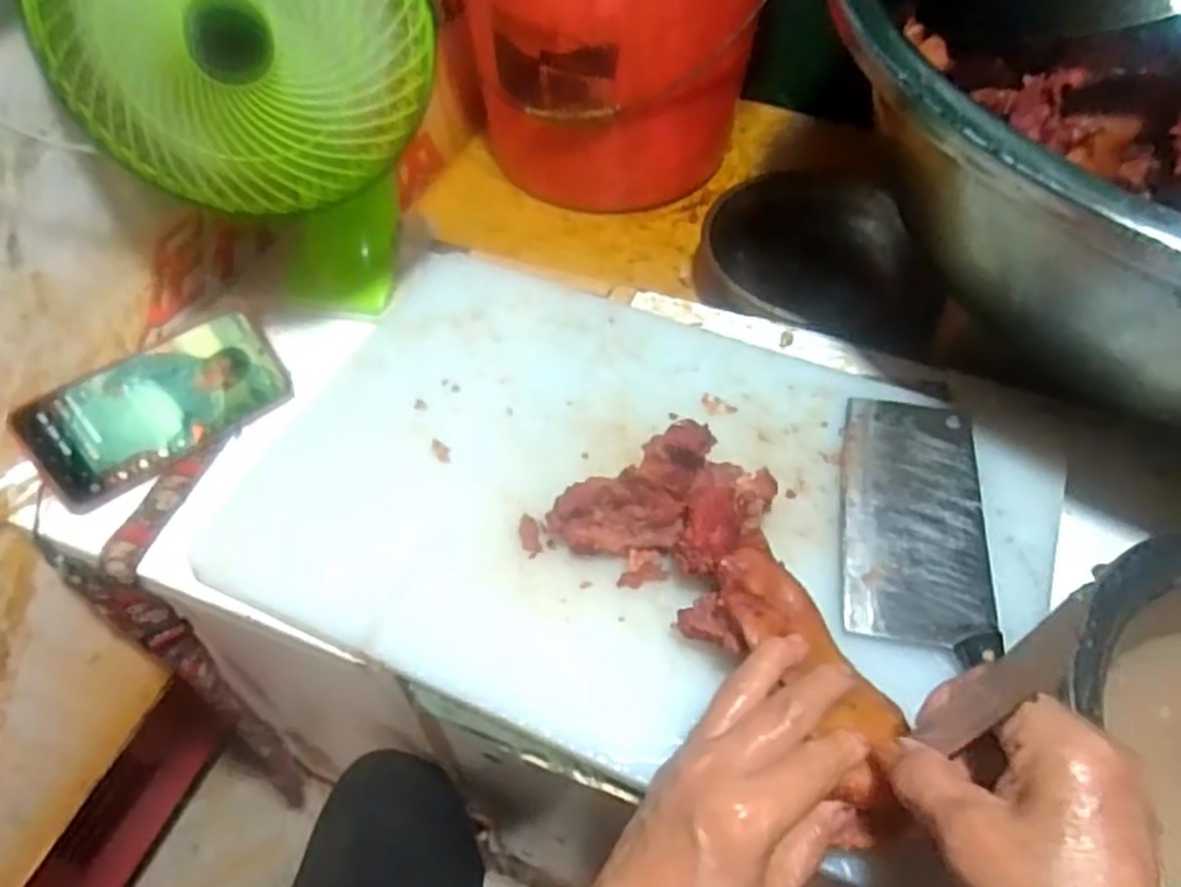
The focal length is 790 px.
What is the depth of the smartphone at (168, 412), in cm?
53.9
